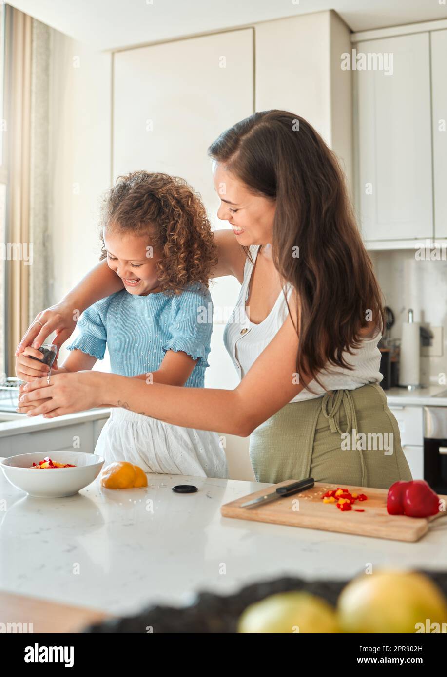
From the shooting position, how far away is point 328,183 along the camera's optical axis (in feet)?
4.40

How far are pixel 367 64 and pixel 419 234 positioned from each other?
2.86ft

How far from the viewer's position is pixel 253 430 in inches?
53.5

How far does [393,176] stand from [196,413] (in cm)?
233

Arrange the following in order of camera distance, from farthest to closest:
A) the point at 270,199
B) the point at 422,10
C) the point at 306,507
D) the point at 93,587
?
the point at 422,10 > the point at 270,199 > the point at 306,507 > the point at 93,587

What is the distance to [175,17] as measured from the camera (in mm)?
3070

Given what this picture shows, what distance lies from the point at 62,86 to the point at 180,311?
259 cm

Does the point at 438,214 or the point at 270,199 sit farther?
the point at 438,214

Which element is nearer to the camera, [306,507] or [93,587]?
[93,587]

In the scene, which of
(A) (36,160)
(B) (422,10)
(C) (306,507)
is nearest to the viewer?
(C) (306,507)

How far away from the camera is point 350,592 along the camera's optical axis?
18.0 inches

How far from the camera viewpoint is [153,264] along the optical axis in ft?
5.06

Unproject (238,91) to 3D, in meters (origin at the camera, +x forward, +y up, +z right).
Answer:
(3.17, 1.18, 0.07)

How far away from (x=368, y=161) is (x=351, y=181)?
0.42ft

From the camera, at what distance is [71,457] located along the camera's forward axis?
1385mm

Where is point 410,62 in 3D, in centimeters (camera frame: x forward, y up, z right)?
(315, 131, 89)

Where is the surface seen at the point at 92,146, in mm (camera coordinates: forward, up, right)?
(3537, 1025, -696)

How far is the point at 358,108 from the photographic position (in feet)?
10.7

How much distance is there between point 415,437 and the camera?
2906mm

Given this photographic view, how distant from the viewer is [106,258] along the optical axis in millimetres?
1708

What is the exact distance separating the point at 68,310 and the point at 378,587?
1.25m

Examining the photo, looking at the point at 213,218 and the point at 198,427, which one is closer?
the point at 198,427

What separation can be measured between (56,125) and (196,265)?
8.03 feet
